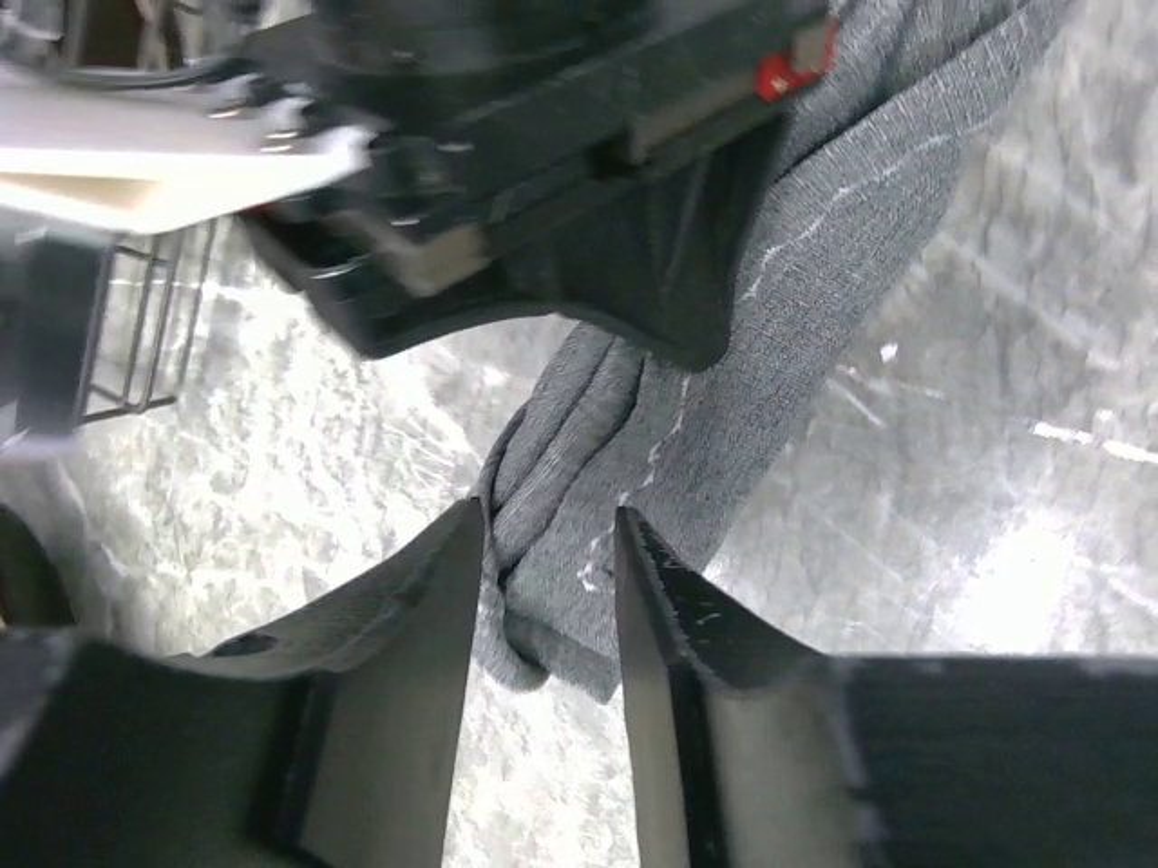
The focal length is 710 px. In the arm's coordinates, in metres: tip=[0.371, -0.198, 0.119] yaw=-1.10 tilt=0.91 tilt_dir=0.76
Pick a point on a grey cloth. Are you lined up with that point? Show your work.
Grey cloth: at (617, 429)
Spot straight below the gripper: (626, 497)
Gap right in the picture ≈ -0.003 m
Gap up in the picture ≈ 0.019 m
Picture right, in the arm's axes = (cos(yaw), sin(yaw)) = (cos(-1.10), sin(-1.10)) = (0.454, -0.891)
Picture up, in the arm's axes = (-sin(yaw), cos(yaw)) = (0.891, 0.454)
Move = gap right * picture right + gap up * picture up = -0.003 * (0.454, -0.891) + 0.019 * (0.891, 0.454) = (0.016, 0.011) m
New position = tip + move = (0.371, -0.198) + (0.016, 0.011) = (0.387, -0.187) m
Length of the move = sqrt(0.016^2 + 0.011^2) = 0.019 m
Lined up (within 0.02 m)? 0.019 < 0.02, so yes
